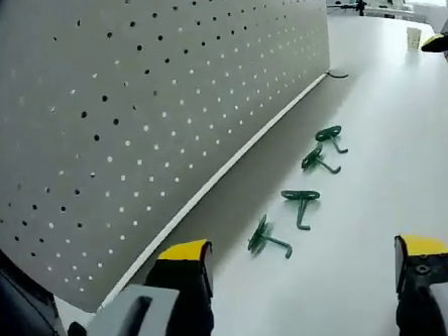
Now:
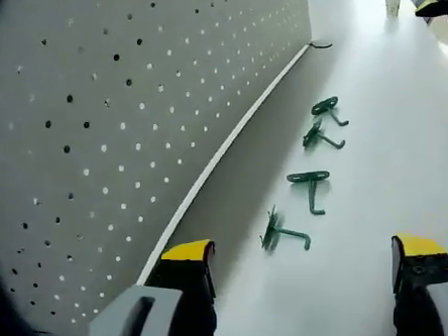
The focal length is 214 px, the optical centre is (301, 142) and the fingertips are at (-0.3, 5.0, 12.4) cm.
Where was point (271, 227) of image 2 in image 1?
[259, 234]
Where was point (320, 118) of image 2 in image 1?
[321, 145]
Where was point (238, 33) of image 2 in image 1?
[255, 59]
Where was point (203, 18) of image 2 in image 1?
[223, 43]
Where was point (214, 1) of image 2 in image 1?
[234, 29]
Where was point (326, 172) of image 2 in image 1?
[317, 193]
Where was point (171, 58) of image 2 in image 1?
[192, 76]
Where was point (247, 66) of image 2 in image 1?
[262, 89]
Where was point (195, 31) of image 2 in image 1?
[215, 55]
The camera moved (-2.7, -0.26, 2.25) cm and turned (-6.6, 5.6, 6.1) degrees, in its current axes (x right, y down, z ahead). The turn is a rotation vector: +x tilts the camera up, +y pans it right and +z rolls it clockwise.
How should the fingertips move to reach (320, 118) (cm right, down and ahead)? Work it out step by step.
Match in image 1: (321, 145)
Lens distortion: small
Corrected for the turn = (321, 145) rotated by (6.6, -5.6, -6.1) degrees = (299, 119)
Disparity in x = 299 − 320 = -21 px
Pixels from centre = 299 − 301 = -2 px
Depth = (focal length × move right − pixels from centre × move ahead) ÷ disparity = (214 × (-2.7) − (-2) × 2.25) ÷ (-21) = (-577.8 − (-4.5)) ÷ (-21) = -573.3 ÷ (-21) = 27.3 cm
Right of the camera = (x − centre x) × depth ÷ focal length = (320 − 301) × 27.3 ÷ 214 = 2.4 cm
Down from the camera = (y − centre y) × depth ÷ focal length = (118 − 142) × 27.3 ÷ 214 = -3.1 cm
Offset = (right, down, depth) − fingertips = (2.4, -3.1, 27.3) − (-0.3, 5.0, 12.4) = (2.7, -8.1, 14.9) cm
Between the fingers? no
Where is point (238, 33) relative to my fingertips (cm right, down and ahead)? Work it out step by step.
Match in image 1: (255, 59)
Lens distortion: too large to triangulate
Depth ≈ 25.1 cm
Right of the camera ≈ -8.5 cm
Down from the camera ≈ -14.6 cm
Offset = (right, down, depth) − fingertips = (-8.5, -14.6, 25.1) − (-0.3, 5.0, 12.4) = (-8.2, -19.6, 12.7) cm
Between the fingers? no
